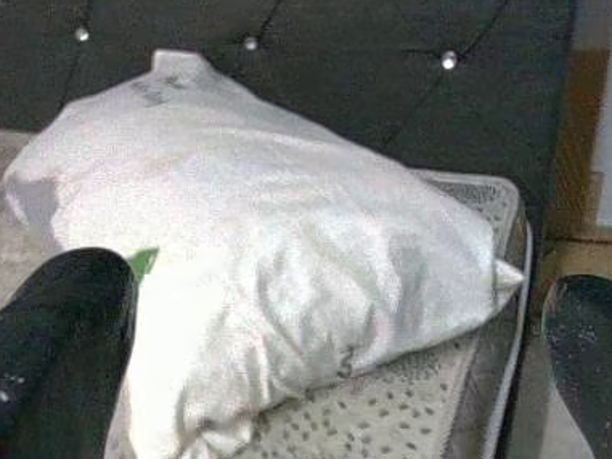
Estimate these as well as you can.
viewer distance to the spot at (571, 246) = 118.5cm
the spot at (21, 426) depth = 6.3cm
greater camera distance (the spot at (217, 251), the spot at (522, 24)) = The spot at (522, 24)
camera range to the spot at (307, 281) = 54.3cm
